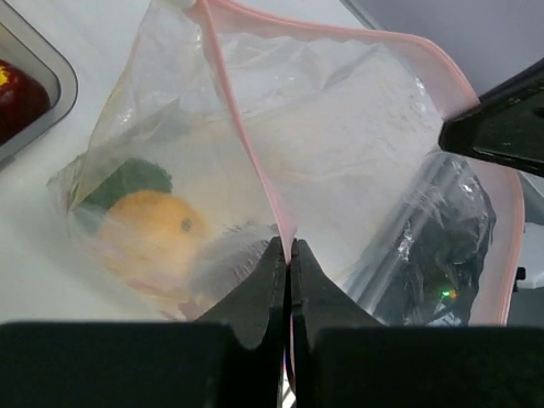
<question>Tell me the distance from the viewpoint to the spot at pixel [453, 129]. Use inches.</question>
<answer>7</answer>
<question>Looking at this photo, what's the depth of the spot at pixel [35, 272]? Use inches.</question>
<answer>16</answer>
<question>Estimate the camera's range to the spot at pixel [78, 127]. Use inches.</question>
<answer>18</answer>
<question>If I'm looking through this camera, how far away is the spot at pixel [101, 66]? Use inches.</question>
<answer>19</answer>
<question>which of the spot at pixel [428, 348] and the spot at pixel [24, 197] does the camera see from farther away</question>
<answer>spot at pixel [24, 197]</answer>
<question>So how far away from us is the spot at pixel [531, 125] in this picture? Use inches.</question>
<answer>6</answer>
